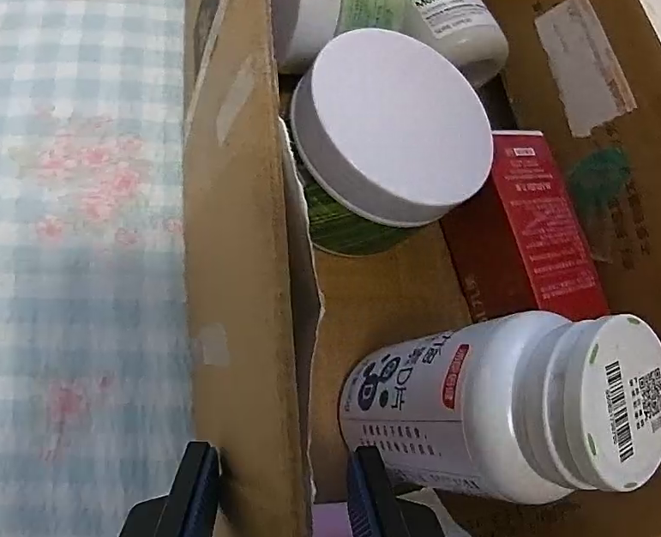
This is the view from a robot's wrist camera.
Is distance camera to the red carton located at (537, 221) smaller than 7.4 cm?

Nope

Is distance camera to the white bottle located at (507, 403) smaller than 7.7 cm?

Nope

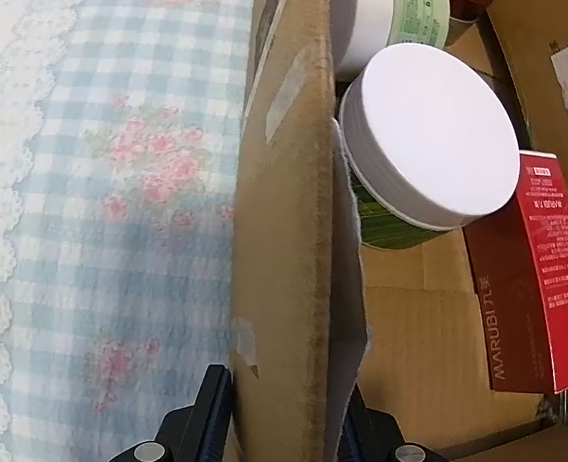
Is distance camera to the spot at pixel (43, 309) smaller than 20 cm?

Yep

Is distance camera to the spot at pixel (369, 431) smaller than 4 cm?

Nope

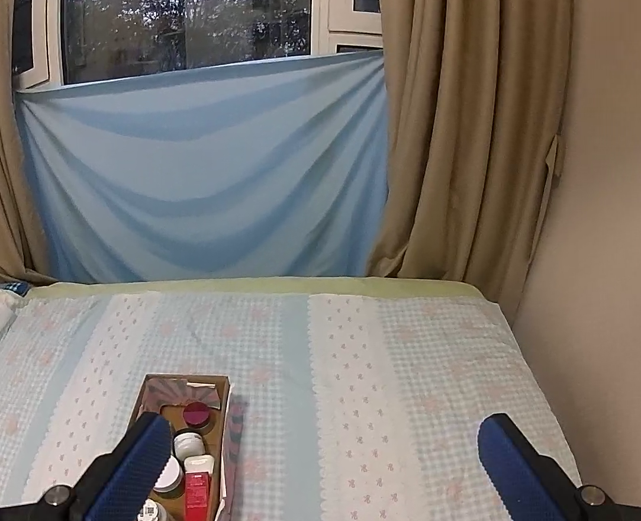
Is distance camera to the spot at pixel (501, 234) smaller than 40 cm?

Nope

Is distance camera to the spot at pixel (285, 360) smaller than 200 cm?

Yep

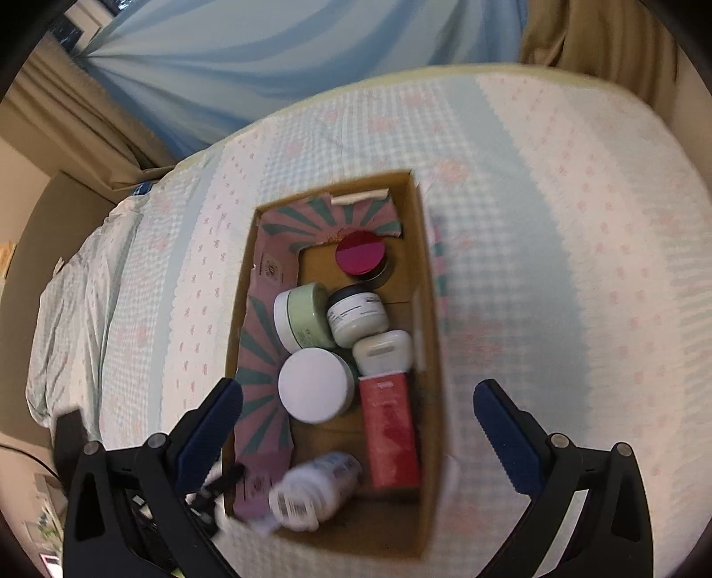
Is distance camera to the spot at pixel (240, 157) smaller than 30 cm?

Nope

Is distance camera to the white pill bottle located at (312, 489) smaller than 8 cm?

Nope

